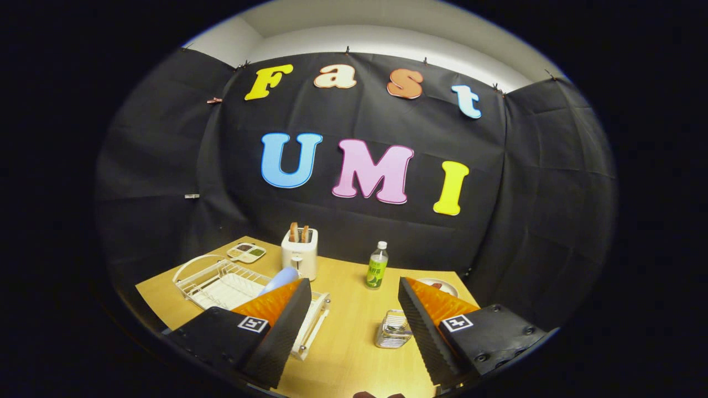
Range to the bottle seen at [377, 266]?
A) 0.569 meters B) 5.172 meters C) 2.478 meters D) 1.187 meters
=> A) 0.569 meters
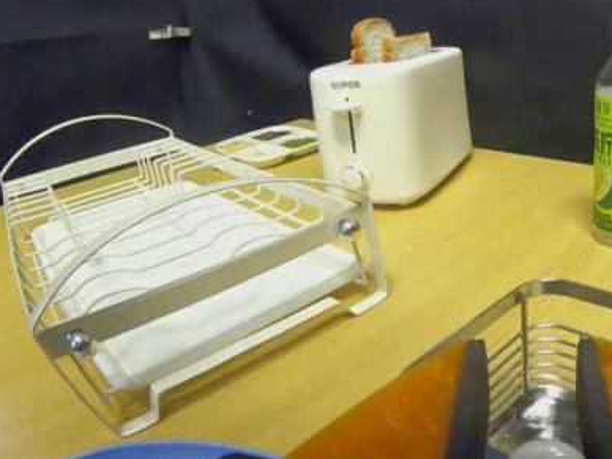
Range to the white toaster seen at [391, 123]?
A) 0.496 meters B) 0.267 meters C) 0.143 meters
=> A) 0.496 meters
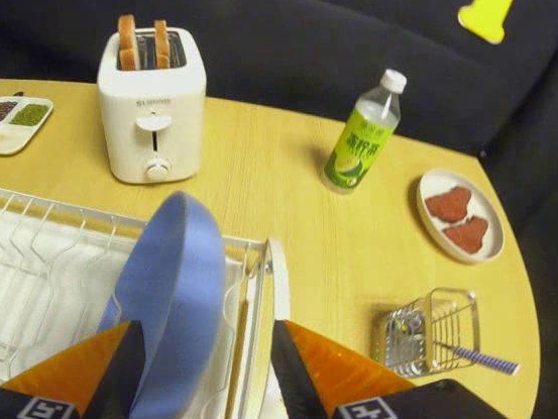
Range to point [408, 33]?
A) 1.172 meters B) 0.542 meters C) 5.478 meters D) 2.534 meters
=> B) 0.542 meters
